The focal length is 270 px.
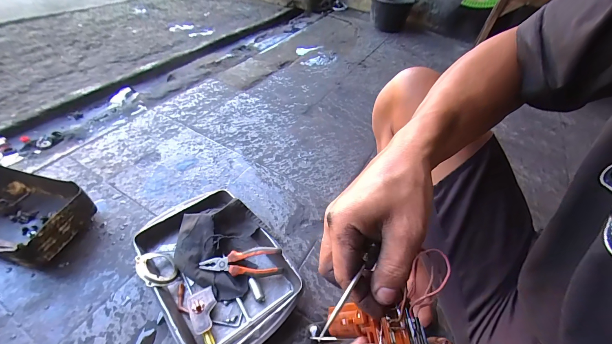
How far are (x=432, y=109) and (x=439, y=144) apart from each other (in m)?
0.038

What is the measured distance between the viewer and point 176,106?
1.000m

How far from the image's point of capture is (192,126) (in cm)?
92.5

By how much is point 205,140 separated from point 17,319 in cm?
57.4

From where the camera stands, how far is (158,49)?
1395 mm

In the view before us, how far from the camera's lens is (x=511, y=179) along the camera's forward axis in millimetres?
370

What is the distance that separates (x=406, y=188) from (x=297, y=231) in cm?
51.0

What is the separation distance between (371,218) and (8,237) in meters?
0.853

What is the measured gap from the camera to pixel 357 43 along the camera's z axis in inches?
57.98

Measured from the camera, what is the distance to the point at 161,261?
0.599 m

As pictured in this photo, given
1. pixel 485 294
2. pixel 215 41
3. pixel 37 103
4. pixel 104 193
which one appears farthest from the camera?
pixel 215 41

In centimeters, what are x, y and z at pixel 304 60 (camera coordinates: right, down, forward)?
(-0.7, -54.3, 131.8)

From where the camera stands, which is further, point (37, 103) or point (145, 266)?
point (37, 103)

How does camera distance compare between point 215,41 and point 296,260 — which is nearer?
point 296,260

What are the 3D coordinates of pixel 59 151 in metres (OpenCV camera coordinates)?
(-0.798, -0.068, 0.871)

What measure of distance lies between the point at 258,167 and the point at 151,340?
478 millimetres

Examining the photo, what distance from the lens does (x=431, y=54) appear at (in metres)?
1.445

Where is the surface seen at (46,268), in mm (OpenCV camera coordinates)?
(-552, 205, 573)

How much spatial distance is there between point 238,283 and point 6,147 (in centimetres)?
93.9

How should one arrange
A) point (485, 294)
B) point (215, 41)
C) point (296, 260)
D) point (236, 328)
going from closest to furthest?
point (485, 294), point (236, 328), point (296, 260), point (215, 41)

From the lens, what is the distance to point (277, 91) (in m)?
1.098

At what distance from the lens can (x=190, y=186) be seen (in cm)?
75.2

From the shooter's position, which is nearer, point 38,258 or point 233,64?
point 38,258
